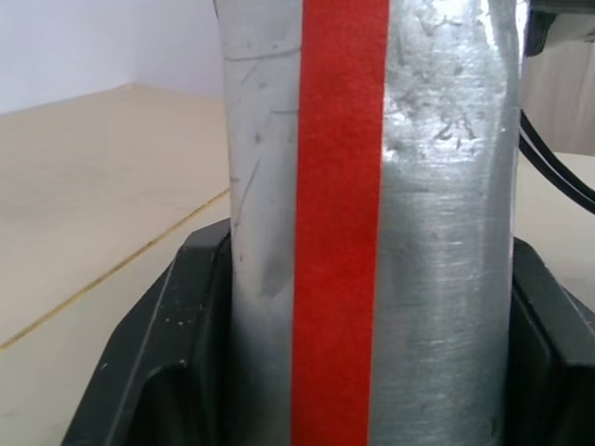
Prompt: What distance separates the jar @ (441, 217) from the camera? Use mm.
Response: About 58 millimetres from the camera.

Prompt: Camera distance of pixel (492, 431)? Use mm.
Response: Roughly 65 millimetres from the viewpoint.

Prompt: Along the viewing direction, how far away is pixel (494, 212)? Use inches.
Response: It's 2.4 inches away.

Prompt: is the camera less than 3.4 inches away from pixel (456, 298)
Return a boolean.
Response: True

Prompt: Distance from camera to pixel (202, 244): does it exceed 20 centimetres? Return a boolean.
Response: False

